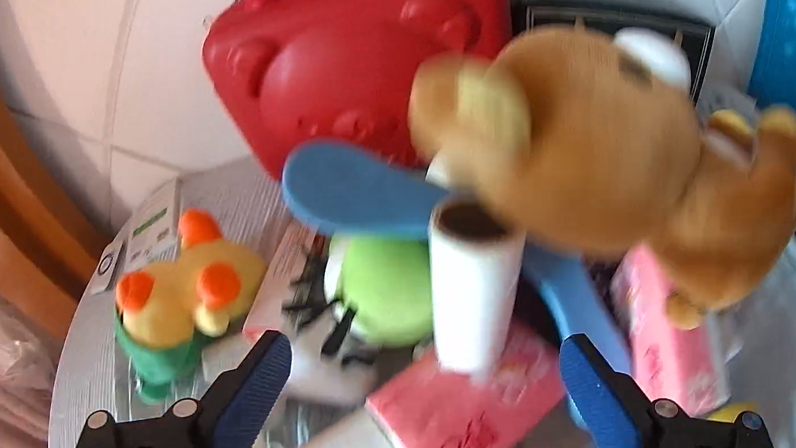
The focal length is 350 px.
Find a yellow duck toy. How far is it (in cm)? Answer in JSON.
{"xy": [188, 286], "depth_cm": 25.7}
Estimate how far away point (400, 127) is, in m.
0.314
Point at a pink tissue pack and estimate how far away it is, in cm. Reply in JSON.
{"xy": [469, 422], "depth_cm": 18.4}
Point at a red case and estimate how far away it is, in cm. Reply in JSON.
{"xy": [344, 63], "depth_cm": 26.1}
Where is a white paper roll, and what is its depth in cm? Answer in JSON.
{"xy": [472, 286], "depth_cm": 16.1}
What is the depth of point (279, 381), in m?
0.101
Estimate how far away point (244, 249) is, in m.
0.299
